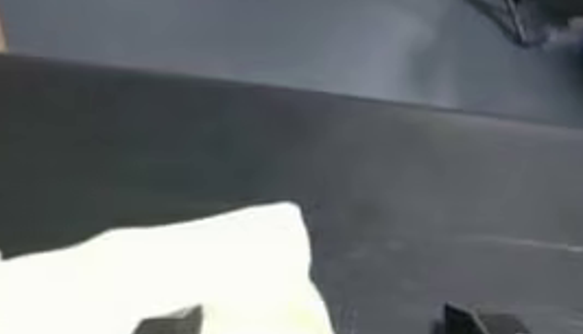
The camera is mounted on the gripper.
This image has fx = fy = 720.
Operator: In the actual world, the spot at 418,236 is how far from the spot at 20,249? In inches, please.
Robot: about 5.4in
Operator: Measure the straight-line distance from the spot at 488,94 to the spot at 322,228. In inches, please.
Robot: about 58.6in
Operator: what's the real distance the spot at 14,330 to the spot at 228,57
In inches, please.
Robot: about 62.1in
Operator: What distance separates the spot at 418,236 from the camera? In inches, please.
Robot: about 10.0in
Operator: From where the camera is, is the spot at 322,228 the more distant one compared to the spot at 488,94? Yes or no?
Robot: no
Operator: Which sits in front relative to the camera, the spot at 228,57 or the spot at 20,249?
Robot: the spot at 20,249
